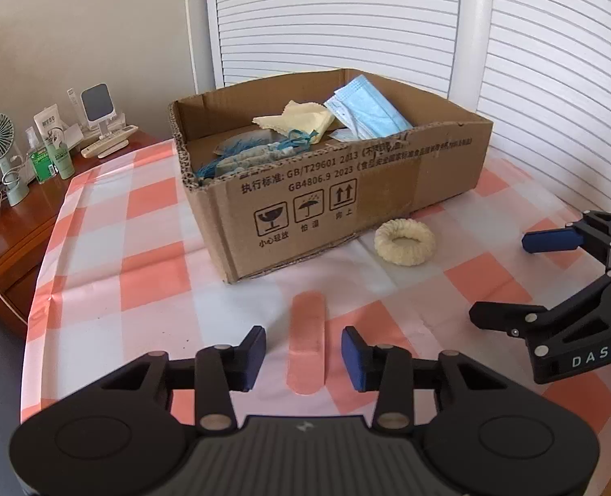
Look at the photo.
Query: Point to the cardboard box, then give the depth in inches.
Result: (348, 201), 7.7 inches
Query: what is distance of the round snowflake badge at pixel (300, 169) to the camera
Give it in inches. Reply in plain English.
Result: I can't find the round snowflake badge in this picture.
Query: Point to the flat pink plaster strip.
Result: (306, 342)
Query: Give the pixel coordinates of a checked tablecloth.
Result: (145, 273)
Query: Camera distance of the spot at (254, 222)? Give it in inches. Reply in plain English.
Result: The depth of the spot at (254, 222) is 6.7 inches.
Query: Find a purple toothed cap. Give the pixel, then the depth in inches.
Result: I'd need a view that shows the purple toothed cap, and this one doesn't.
